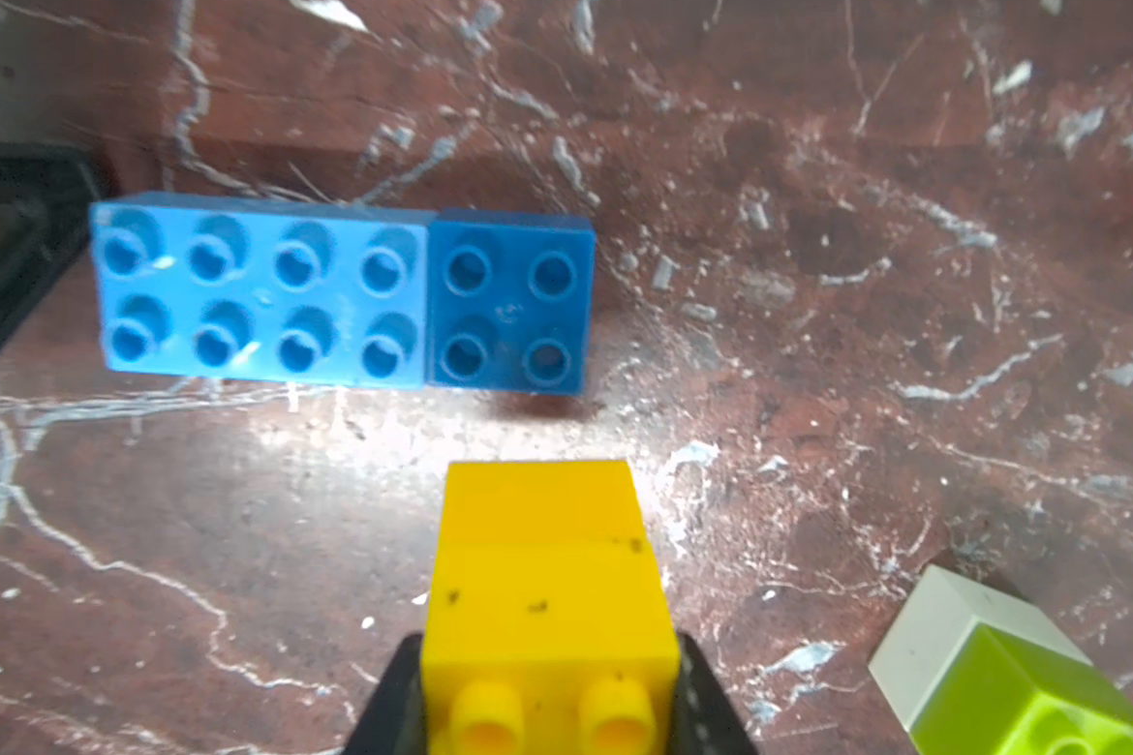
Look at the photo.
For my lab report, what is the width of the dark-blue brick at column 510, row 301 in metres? 0.032
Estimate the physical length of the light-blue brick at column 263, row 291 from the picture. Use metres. 0.064
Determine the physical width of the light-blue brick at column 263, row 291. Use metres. 0.034
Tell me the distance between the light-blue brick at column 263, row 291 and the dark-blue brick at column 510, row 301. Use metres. 0.049
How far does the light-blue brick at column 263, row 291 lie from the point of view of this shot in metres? 0.129
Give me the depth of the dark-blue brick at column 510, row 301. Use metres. 0.128
